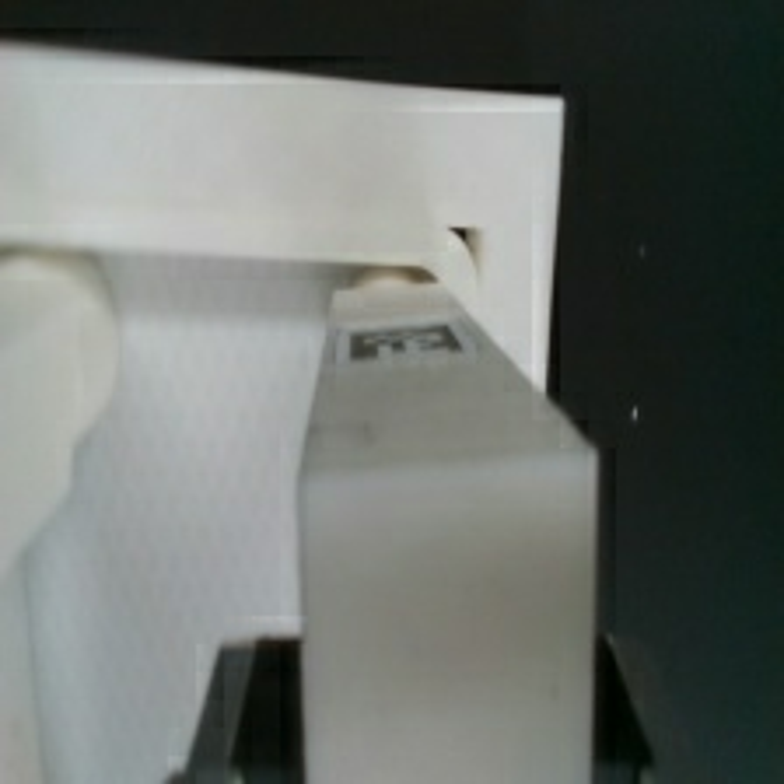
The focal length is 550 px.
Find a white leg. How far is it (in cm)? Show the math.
Position in the image: (428, 526)
Opposite edges: (302, 532), (596, 532)
Apparent size = 596 − 302 = 294 px
True size ≈ 3.5 cm
Distance = focal length × true size / apparent size = 550 × 3.5 / 294 = 6.5 cm
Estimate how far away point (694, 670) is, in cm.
21.0
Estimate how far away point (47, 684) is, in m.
0.195
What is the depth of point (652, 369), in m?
0.192
